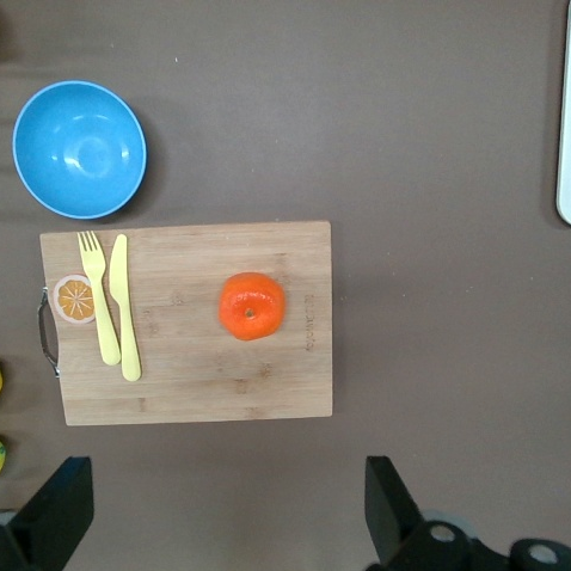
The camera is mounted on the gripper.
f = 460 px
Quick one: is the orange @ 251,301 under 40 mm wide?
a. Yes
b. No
b.

